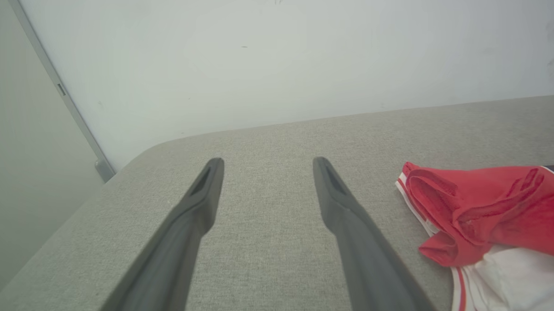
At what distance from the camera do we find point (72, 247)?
289 millimetres

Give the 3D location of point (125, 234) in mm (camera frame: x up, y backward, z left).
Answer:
(-102, -287, 195)

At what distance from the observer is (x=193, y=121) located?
0.744 meters

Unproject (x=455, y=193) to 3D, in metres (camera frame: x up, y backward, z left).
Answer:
(-0.034, -0.197, -0.159)

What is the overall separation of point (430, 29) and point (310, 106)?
367 mm

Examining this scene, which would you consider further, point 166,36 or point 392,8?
point 166,36

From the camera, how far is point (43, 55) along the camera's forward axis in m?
0.630

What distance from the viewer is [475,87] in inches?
24.50

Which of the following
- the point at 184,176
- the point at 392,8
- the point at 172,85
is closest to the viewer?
the point at 184,176

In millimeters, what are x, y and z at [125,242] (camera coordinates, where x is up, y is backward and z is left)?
(-108, -276, 186)

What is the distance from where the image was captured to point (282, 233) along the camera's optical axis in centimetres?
24.7

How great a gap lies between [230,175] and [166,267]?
0.291 metres

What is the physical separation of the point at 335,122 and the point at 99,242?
431 mm

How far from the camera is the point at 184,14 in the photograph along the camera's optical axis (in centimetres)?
57.4

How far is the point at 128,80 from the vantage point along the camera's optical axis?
2.237ft

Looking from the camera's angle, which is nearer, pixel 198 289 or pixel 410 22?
pixel 198 289

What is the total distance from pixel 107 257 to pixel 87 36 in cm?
68.2

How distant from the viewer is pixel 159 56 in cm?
63.7

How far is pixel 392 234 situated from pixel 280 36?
55.0cm

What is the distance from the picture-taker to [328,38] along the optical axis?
582 mm

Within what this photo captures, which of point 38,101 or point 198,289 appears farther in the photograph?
point 38,101

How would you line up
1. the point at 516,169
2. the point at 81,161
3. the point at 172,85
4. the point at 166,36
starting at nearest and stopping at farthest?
the point at 516,169 < the point at 166,36 < the point at 172,85 < the point at 81,161

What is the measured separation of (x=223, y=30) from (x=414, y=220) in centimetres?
61.1
